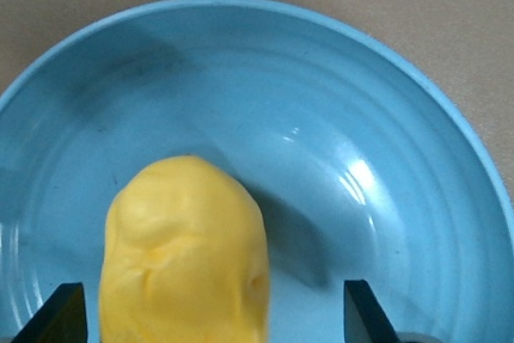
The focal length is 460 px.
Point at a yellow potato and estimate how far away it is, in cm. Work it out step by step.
Position in the image: (185, 270)
Endpoints: (101, 285), (269, 285)
Apparent size = 269 - 101 = 168 px
Real size ≈ 4.8 cm
Distance = focal length × real size / apparent size = 460 × 4.8 / 168 = 13.1 cm
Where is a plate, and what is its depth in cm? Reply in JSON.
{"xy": [377, 187], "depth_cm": 15.8}
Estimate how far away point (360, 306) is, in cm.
13.4
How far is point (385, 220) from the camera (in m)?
0.159
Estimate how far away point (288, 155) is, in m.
0.161
